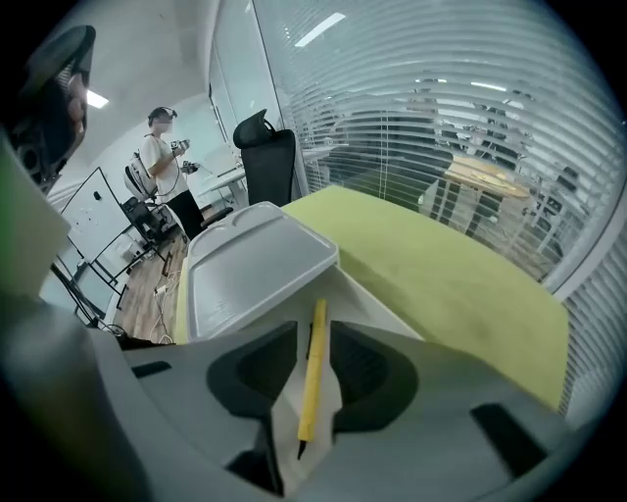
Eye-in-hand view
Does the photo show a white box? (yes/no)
Yes
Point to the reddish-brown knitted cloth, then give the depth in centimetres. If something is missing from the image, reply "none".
none
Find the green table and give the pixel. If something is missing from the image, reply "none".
(442, 265)
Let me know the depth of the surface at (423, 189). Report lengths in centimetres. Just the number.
31.9
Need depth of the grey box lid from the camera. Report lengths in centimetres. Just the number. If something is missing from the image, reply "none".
18.0
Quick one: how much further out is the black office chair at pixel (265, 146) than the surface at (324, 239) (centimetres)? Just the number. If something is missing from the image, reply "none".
49.0
